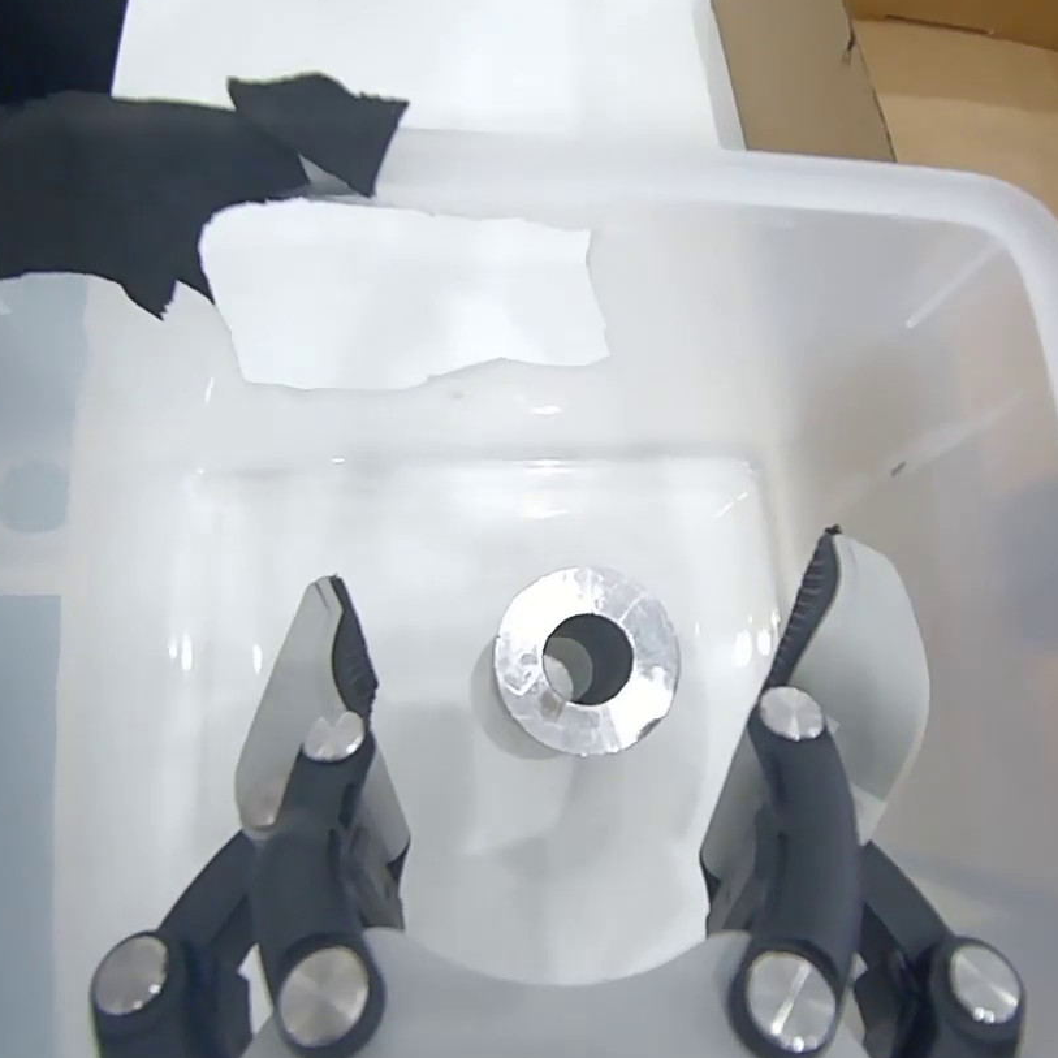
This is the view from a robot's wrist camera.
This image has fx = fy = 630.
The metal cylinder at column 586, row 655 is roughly 3.8 centimeters across.
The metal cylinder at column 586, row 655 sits 13.6 centimeters from the camera.
